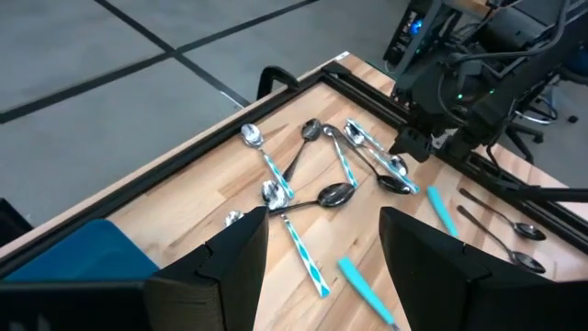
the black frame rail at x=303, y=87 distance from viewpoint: 710 mm
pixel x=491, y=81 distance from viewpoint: 384 mm
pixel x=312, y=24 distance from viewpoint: 2811 mm
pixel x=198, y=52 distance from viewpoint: 2137 mm
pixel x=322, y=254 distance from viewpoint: 468 mm
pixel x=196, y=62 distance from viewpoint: 2064 mm
